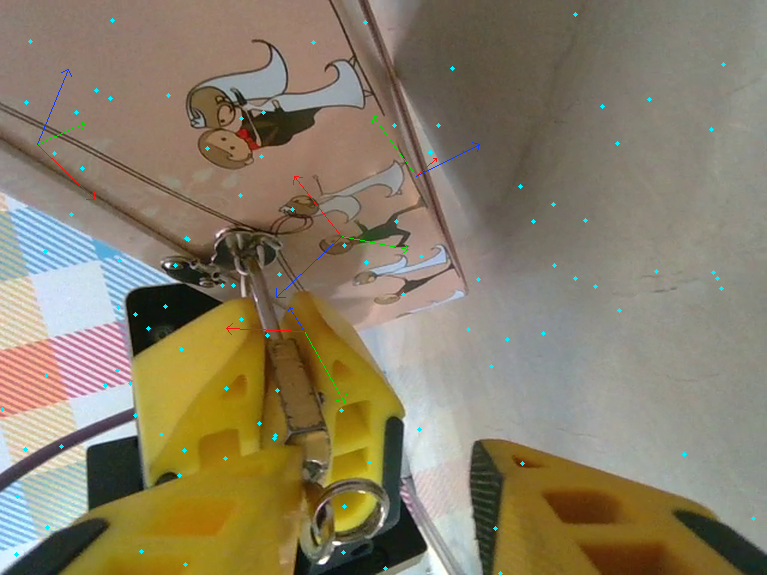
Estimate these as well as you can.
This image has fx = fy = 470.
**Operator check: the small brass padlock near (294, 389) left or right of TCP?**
left

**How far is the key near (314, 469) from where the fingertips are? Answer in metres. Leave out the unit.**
0.017

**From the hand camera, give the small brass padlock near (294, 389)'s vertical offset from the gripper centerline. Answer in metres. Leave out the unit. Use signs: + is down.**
-0.011

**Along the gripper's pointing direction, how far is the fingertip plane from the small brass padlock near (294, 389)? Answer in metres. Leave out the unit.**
0.011

